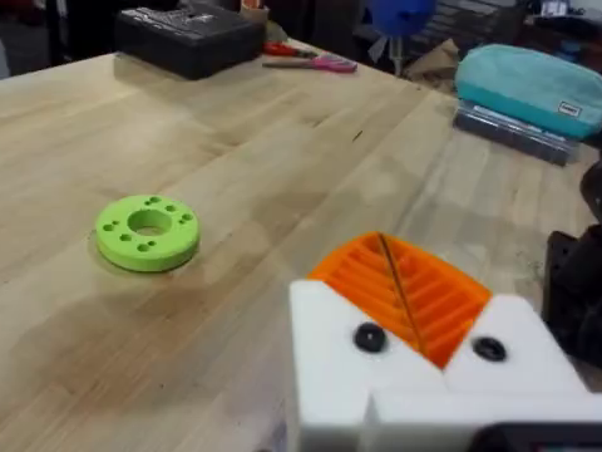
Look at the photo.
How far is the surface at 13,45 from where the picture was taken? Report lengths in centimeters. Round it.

Measured from the camera, the surface at 13,45 is 244cm away.

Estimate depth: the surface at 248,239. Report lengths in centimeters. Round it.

Measured from the camera, the surface at 248,239 is 44cm away.

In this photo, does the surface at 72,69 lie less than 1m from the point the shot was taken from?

yes

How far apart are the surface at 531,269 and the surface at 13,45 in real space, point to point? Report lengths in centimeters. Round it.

A string stretched from the surface at 531,269 to the surface at 13,45 would measure 287cm.

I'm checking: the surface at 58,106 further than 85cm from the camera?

no

